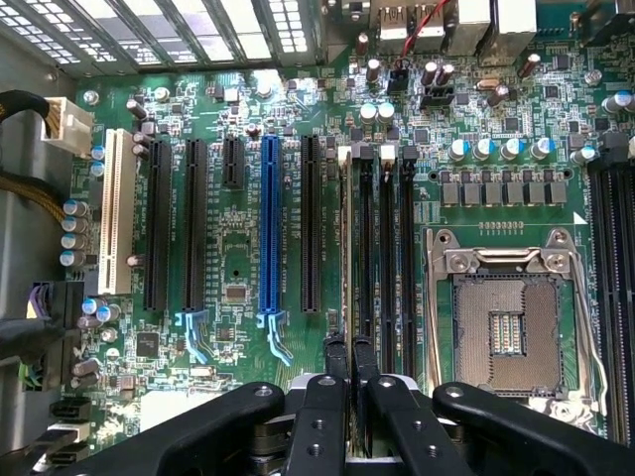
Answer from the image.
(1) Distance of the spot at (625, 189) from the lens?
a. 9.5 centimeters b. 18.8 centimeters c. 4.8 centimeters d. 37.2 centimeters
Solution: b
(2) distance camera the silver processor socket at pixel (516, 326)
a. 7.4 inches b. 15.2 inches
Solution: a
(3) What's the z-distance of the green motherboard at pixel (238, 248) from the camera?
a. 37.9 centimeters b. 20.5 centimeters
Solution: b
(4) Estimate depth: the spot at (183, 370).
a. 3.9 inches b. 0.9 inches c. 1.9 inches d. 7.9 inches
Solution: d
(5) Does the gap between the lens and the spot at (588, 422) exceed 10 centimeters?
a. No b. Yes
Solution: b
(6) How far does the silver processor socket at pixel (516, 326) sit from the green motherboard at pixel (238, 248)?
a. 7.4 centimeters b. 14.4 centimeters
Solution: b
